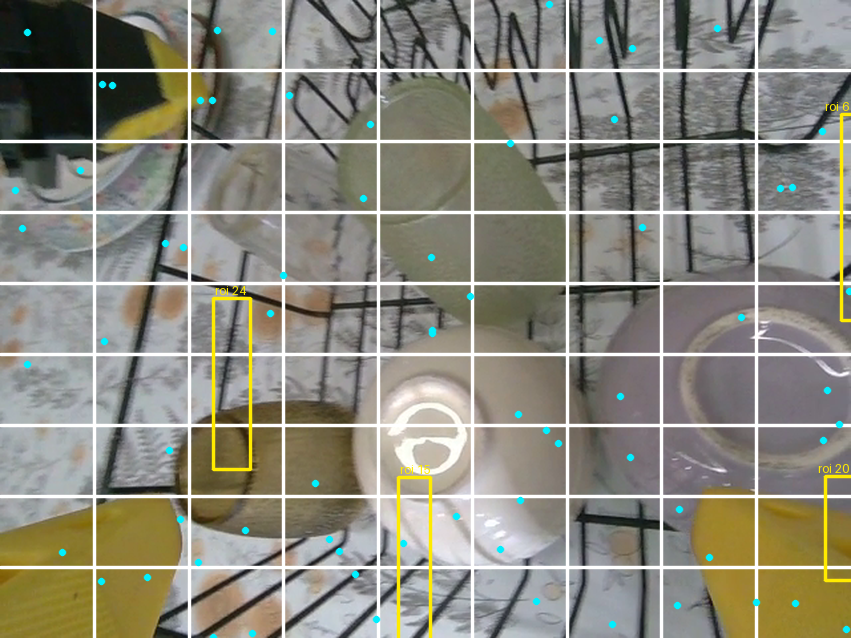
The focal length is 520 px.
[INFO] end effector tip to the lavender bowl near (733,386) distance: 121mm
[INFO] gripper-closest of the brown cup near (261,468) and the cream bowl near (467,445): the cream bowl
